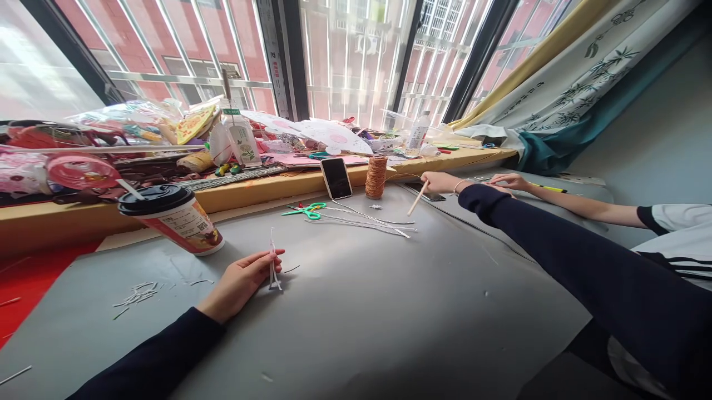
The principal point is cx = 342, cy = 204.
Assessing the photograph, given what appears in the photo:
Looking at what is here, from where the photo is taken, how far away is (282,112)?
3.082 feet

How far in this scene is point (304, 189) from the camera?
570mm

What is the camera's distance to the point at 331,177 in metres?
0.55

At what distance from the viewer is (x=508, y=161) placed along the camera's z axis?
1.10 metres

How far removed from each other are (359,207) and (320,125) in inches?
22.06

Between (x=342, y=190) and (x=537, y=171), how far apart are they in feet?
4.39

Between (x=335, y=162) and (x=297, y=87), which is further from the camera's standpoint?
(x=297, y=87)

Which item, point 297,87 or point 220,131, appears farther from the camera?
point 297,87

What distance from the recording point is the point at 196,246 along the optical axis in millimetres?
343

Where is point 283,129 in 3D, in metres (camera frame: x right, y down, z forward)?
(-0.233, -0.388, 0.689)

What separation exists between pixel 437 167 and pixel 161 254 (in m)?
0.95

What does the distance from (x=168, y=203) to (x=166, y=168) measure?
1.304 ft

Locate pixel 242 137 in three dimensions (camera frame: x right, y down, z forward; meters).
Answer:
(-0.303, -0.269, 0.534)

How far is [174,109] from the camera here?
75.6cm

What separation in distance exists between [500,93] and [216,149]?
1570mm

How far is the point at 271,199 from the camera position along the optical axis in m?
0.55

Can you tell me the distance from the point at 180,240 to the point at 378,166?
0.49 metres

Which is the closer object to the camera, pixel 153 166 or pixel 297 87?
pixel 153 166

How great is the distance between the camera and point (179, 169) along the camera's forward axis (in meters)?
0.54

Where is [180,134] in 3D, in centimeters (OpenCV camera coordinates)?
(-59.6, -34.0, 64.4)

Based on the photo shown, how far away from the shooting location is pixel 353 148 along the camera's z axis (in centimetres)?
73.7
